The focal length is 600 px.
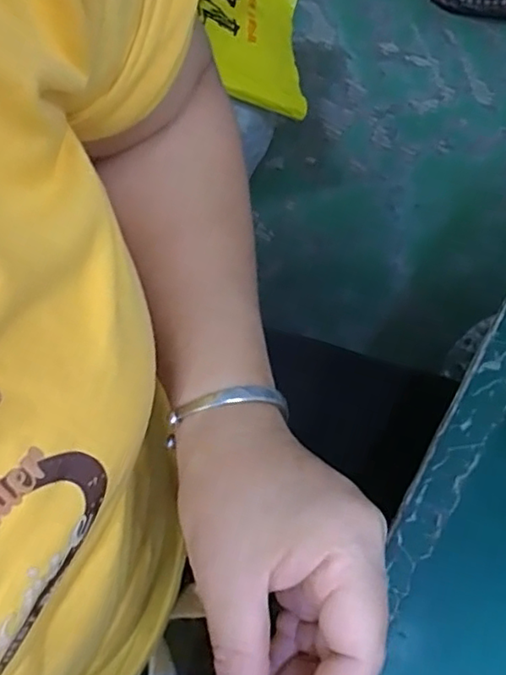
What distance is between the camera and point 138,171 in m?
0.27

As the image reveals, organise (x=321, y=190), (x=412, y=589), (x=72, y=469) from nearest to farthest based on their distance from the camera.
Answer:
(x=72, y=469)
(x=412, y=589)
(x=321, y=190)

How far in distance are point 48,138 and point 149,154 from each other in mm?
109

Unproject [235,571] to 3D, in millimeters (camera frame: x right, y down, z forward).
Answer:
(-5, 78, 203)

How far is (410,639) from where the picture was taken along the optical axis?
9.95 inches

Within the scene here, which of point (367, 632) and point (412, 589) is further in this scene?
point (412, 589)

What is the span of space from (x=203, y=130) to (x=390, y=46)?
144.2 centimetres

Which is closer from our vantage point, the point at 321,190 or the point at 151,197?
the point at 151,197

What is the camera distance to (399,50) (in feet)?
4.91

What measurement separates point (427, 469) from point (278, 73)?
1073mm

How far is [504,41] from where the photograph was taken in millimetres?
1442

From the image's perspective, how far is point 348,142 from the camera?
53.44 inches

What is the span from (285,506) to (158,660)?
0.30 metres

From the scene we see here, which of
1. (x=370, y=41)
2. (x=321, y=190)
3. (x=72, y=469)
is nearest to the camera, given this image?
(x=72, y=469)

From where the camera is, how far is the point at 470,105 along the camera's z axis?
1363 mm

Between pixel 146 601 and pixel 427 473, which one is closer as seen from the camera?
pixel 427 473

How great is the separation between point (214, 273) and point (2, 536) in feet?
0.43

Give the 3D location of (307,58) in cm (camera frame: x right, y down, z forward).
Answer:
(14.9, -72.7, 152.6)

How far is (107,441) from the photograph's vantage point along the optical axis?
195 millimetres

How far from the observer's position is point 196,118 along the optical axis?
281mm

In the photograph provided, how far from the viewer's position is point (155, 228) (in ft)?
0.85

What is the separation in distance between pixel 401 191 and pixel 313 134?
258mm

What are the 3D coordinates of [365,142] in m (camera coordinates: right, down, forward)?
(0.265, -0.453, 1.352)
